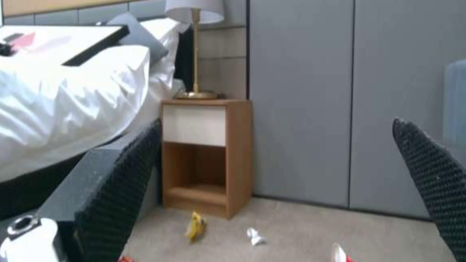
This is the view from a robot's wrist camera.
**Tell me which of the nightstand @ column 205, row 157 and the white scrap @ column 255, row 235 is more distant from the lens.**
The nightstand.

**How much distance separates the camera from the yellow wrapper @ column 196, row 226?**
1147 millimeters.

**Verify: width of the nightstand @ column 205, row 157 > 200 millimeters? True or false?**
True.

